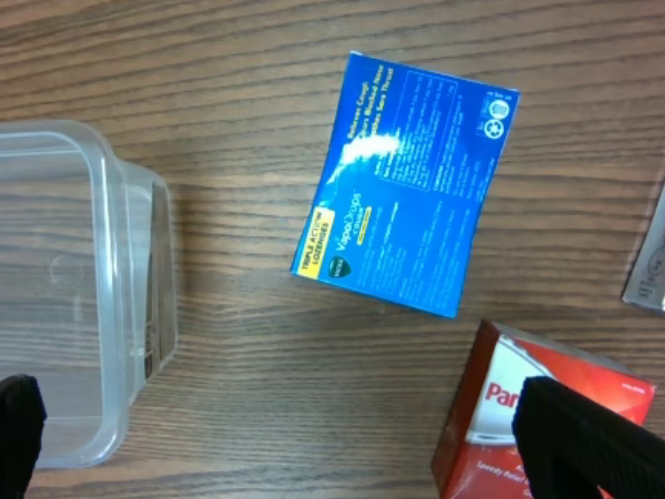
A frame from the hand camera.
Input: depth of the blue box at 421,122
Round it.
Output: 0.24 m.
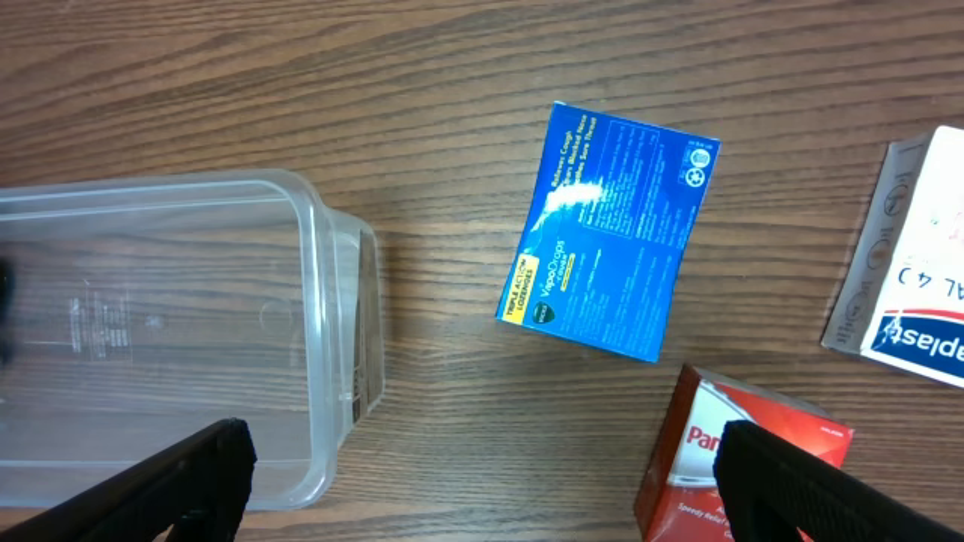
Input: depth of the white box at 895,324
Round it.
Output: 0.21 m.
